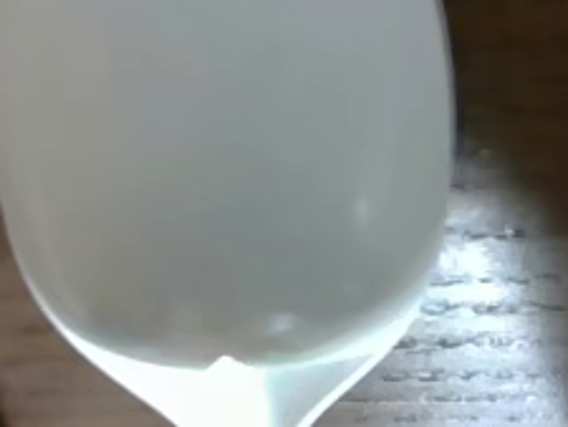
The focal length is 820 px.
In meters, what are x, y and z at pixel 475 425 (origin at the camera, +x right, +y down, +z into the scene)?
(0.021, 0.024, 0.091)

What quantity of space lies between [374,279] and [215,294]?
14 millimetres

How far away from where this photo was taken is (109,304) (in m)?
0.074

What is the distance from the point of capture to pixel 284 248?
0.070 metres

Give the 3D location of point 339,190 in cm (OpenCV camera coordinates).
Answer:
(0.5, -0.2, 6.7)

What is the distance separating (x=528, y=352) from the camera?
84mm

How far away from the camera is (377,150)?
6.5cm

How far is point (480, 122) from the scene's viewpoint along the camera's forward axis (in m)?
0.068

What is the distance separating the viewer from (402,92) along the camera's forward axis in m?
0.063

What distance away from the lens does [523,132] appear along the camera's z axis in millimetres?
69

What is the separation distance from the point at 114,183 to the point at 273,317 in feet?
0.061

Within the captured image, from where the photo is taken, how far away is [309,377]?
3.16 inches

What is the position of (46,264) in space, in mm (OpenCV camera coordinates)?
(-21, 4, 72)

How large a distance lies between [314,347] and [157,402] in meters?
0.018

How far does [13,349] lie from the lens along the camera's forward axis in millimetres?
84
